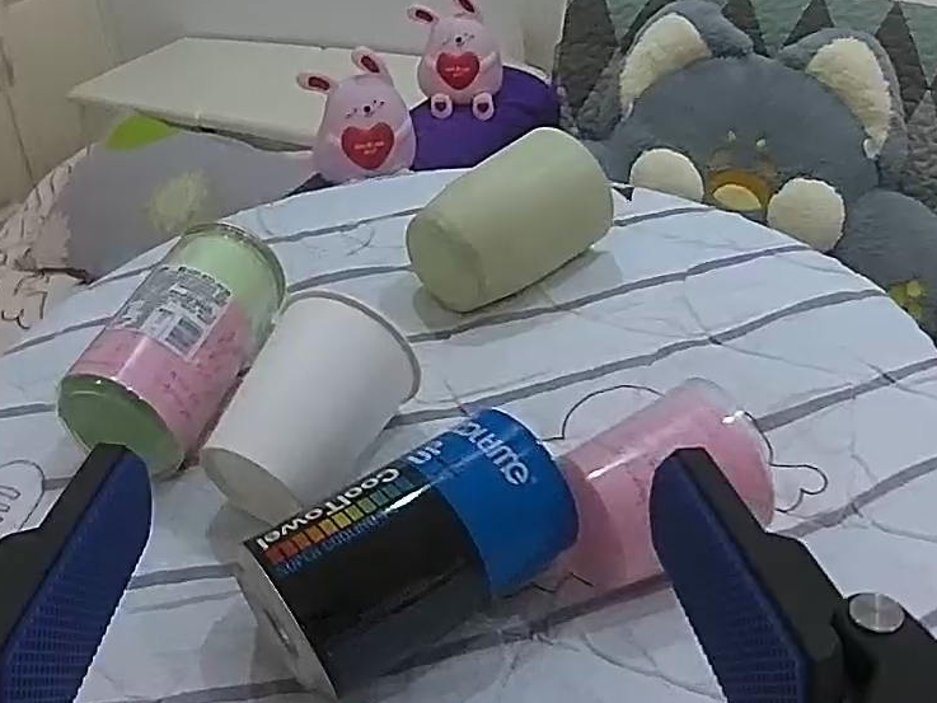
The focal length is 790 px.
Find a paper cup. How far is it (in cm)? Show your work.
Pixel: (336, 368)
Opposite edges: (235, 502), (377, 313)
Apparent size = √((377 - 235)² + (502 - 313)²) = 236 px
Actual size ≈ 10.2 cm
Distance = focal length · actual size / apparent size = 790 · 10.2 / 236 = 34.1 cm
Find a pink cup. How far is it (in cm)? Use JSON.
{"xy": [612, 470], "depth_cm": 26.0}
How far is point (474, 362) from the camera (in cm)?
39.9
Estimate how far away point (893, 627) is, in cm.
6.8
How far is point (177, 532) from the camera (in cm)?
31.9
